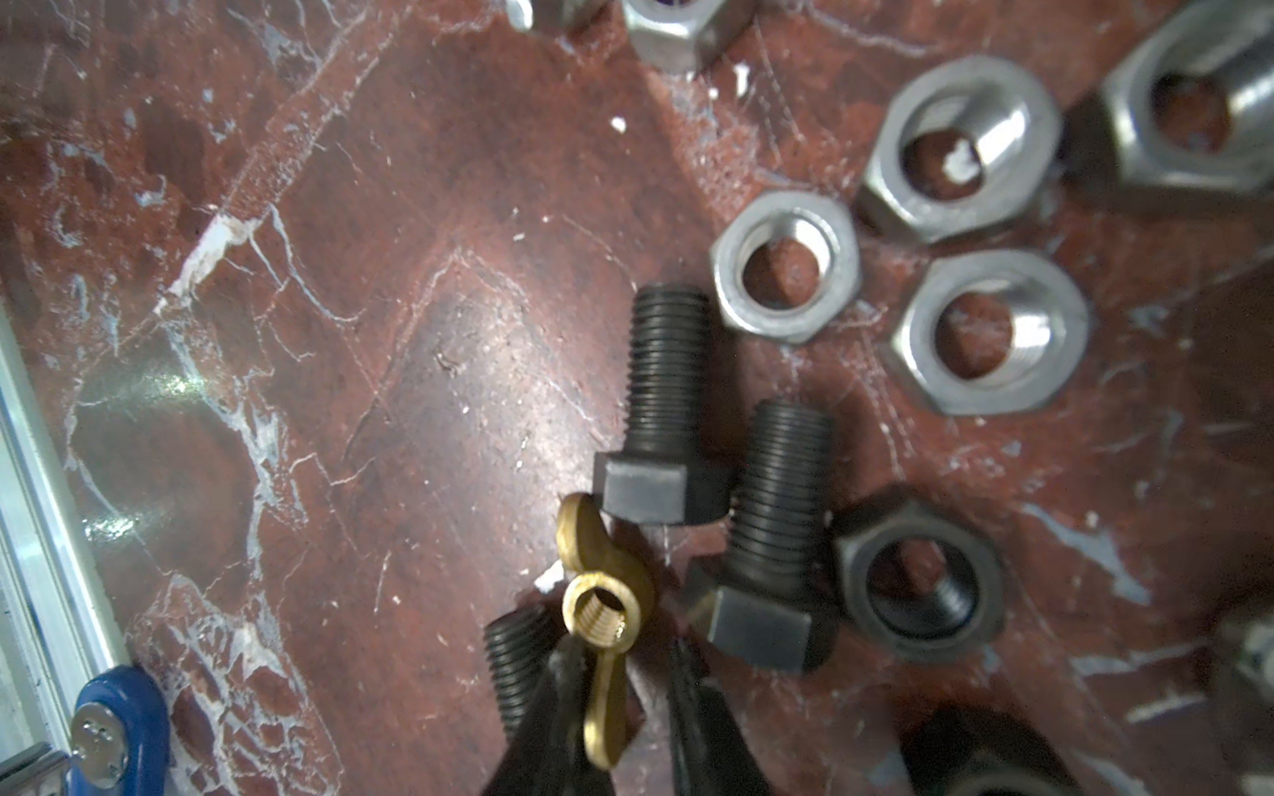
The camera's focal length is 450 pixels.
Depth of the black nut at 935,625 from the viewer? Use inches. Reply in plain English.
From the viewpoint of this photo, the black nut at 935,625 is 2.9 in away.
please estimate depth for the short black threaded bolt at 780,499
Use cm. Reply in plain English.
The short black threaded bolt at 780,499 lies at roughly 7.5 cm from the camera.
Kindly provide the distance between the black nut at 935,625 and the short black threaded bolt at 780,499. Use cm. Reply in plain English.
The distance of the black nut at 935,625 from the short black threaded bolt at 780,499 is about 3.2 cm.
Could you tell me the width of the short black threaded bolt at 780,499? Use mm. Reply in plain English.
Measured across, the short black threaded bolt at 780,499 comes to 14 mm.
